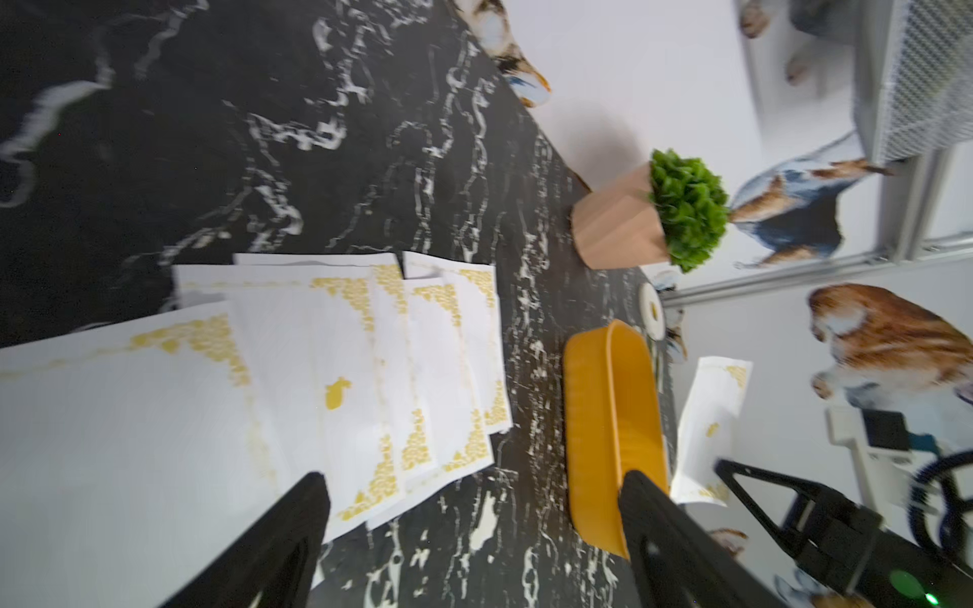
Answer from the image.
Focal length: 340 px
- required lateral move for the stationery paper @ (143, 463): Left.
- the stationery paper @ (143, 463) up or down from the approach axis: Down.
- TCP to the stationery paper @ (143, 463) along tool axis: 3.5 cm.
